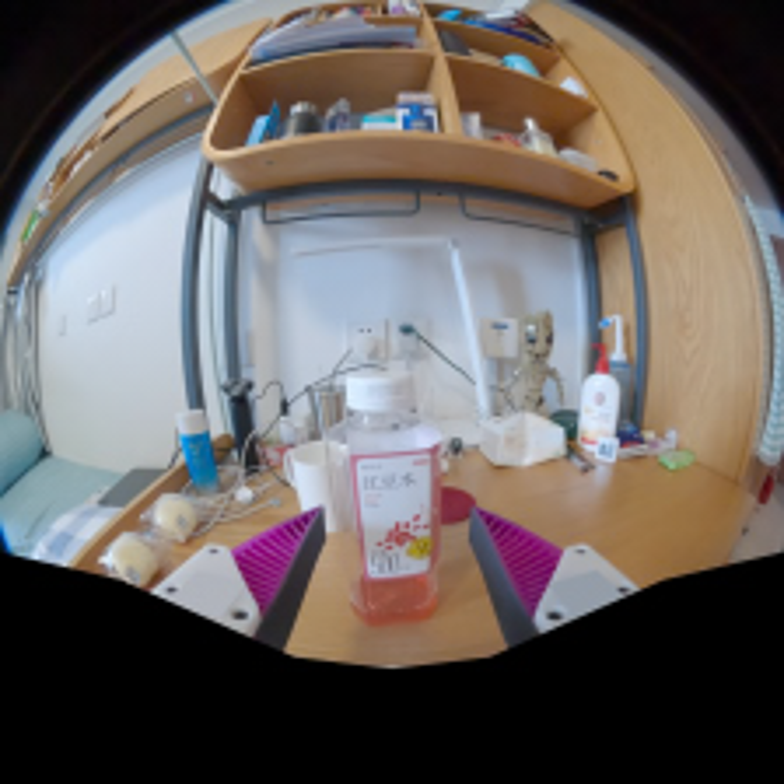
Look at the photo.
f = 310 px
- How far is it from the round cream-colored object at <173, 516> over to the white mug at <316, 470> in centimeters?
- roughly 18.6 cm
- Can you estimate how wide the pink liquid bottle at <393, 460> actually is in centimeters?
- roughly 5.0 cm
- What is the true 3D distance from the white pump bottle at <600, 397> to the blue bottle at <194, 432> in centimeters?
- roughly 63.7 cm
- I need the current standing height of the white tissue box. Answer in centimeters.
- roughly 6.5 cm
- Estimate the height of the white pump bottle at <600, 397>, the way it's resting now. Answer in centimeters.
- roughly 15.7 cm
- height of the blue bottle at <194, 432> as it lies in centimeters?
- roughly 12.3 cm
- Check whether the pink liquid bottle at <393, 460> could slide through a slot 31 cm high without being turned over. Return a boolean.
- true
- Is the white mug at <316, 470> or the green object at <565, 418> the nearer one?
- the white mug
